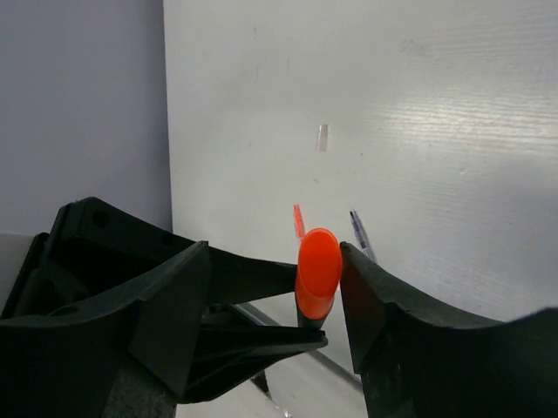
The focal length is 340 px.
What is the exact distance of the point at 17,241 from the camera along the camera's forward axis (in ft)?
0.462

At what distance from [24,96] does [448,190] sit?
703 mm

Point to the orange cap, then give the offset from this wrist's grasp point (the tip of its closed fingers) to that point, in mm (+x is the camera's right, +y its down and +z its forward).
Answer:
(318, 266), offset (17, 2, -28)

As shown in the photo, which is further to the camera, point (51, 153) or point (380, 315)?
point (51, 153)

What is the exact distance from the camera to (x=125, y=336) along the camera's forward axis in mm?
72

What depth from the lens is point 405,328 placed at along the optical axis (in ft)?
0.216

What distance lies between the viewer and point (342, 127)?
0.393m

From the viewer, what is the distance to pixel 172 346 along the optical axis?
0.100 meters

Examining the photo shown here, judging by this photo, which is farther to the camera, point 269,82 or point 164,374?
point 269,82

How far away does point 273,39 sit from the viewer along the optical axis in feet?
1.494

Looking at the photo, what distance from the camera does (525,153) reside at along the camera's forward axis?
0.869 ft

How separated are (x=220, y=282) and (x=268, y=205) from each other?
342mm

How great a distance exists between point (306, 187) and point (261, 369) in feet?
0.967

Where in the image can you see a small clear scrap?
(321,137)

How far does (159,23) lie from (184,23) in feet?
0.457

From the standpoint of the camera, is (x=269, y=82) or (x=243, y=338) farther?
(x=269, y=82)

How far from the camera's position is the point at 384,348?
0.077 meters

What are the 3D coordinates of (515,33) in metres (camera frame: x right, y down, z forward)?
(0.175, -0.133, 0.259)

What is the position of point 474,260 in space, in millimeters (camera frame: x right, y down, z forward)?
(168, 49, 304)
